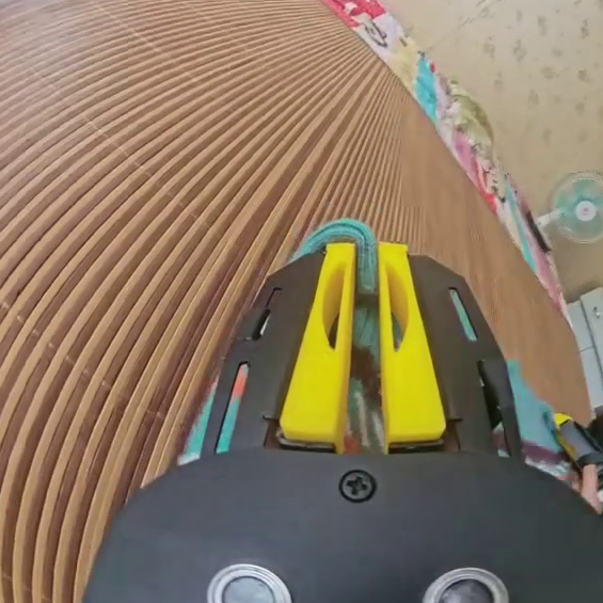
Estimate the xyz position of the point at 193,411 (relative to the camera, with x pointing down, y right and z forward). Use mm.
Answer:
(53, -53, 140)

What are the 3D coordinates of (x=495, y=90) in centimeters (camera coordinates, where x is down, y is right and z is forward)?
(-105.2, 94.0, 105.1)

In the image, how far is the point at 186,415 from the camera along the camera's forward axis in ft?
0.449

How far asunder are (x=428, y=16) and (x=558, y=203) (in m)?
1.209

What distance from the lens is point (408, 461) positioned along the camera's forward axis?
53 millimetres

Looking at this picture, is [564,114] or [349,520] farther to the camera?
[564,114]

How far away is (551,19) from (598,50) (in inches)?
12.11

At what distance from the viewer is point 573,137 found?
3.351 ft

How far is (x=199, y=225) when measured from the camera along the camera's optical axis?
0.173 metres

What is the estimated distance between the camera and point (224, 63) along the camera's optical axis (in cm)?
22.8

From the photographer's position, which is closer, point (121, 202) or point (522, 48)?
point (121, 202)

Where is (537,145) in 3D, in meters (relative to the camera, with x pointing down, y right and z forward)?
(-0.836, 1.276, 1.166)

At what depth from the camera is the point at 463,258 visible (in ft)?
1.436

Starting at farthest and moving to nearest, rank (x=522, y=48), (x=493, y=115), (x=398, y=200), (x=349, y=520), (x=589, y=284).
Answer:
(x=589, y=284) > (x=493, y=115) > (x=522, y=48) > (x=398, y=200) > (x=349, y=520)

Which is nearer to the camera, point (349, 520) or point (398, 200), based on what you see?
point (349, 520)

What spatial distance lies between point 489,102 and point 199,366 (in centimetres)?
172.8

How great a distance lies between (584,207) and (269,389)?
70.58 inches

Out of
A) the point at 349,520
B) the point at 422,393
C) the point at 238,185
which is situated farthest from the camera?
the point at 238,185

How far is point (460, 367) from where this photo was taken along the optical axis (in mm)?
73

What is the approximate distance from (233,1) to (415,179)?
14.72 inches

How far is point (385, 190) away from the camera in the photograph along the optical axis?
0.335 m

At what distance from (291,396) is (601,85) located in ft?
6.375

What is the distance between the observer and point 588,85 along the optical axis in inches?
30.53
